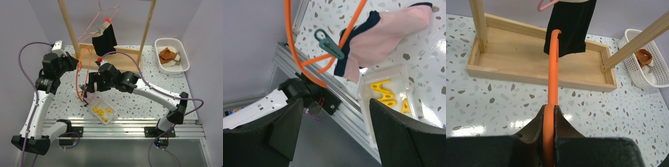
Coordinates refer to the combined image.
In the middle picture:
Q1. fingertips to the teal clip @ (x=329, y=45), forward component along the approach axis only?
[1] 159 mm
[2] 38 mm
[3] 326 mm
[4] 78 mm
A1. 4

